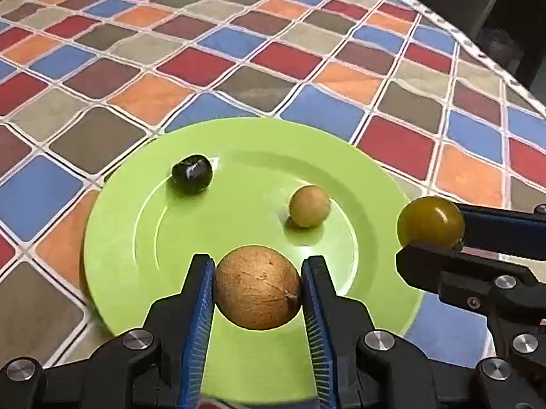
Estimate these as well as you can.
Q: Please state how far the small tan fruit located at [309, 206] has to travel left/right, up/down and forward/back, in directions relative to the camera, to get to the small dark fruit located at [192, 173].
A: 0.078 metres to the left, 0.021 metres up and 0.013 metres forward
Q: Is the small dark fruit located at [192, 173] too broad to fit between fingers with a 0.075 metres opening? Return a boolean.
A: False
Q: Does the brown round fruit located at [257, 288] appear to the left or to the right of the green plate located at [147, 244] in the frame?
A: Right
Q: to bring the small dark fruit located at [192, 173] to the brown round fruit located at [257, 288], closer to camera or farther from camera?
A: Closer
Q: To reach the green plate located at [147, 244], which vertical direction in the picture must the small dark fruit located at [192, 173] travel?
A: Down
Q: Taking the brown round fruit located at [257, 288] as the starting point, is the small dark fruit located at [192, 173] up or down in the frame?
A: Up
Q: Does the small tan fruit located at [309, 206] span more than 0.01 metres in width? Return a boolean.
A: True
